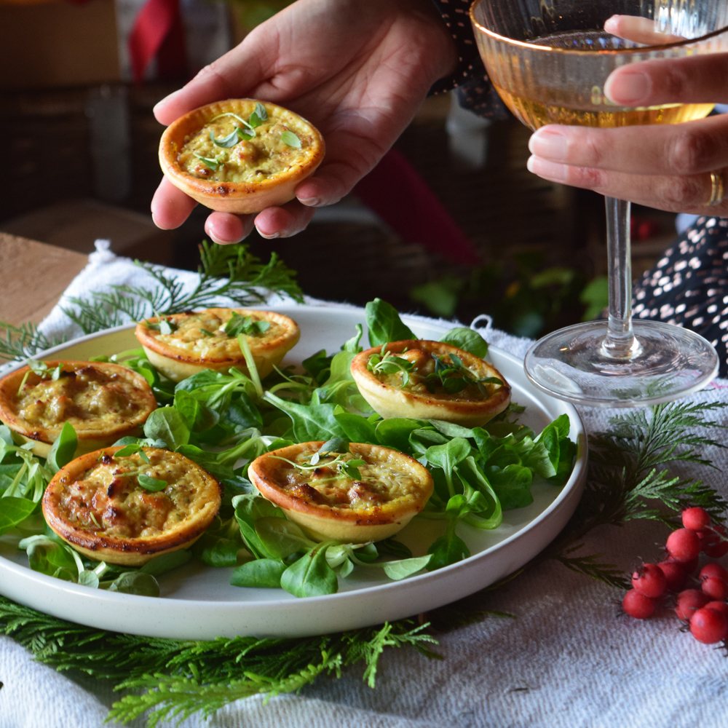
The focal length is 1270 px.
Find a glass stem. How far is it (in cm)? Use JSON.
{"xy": [619, 282], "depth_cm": 50.1}
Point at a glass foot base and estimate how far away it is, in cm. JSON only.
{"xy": [622, 377], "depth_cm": 49.9}
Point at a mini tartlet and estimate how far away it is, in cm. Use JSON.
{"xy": [342, 491], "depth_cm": 47.6}
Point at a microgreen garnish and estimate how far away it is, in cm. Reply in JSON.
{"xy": [335, 462], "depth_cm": 48.2}
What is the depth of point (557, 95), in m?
0.447
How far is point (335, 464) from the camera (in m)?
0.483
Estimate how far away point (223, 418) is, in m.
0.544
